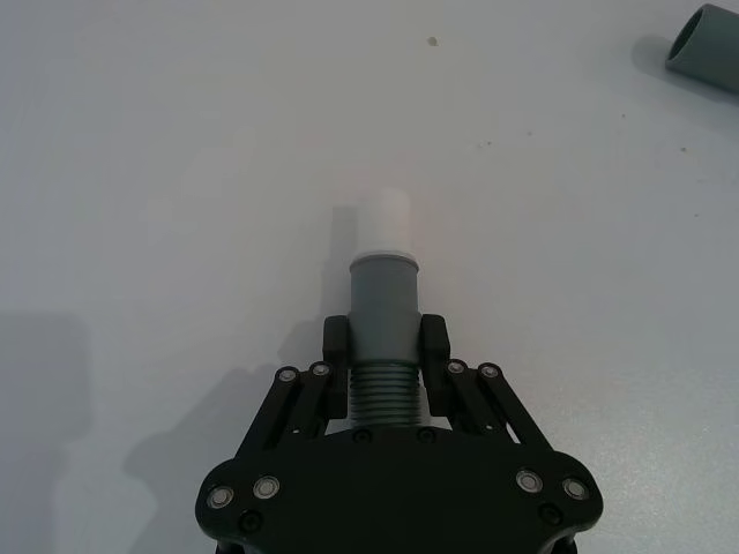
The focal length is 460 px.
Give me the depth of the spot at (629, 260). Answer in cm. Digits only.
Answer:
21.4
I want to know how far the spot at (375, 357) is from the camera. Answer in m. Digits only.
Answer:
0.154
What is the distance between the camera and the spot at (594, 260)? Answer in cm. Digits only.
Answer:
21.1
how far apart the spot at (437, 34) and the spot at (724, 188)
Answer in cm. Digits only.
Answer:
17.5
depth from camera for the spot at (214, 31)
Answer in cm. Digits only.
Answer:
22.1
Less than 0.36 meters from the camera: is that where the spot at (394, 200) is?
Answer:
yes
